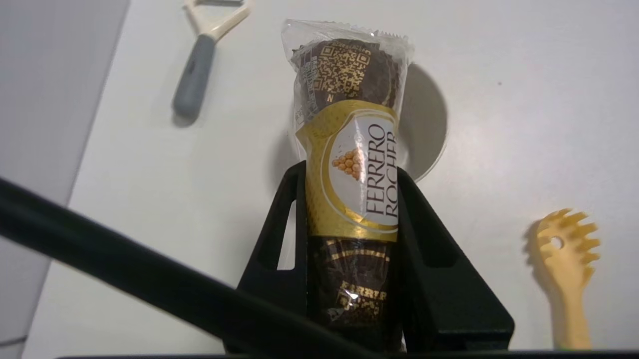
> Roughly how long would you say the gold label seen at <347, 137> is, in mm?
40 mm
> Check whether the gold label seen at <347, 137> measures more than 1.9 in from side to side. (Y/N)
N
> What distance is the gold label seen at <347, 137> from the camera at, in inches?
3.6 in
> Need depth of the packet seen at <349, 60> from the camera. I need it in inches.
3.9 in
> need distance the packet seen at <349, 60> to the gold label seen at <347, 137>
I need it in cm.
2.7 cm
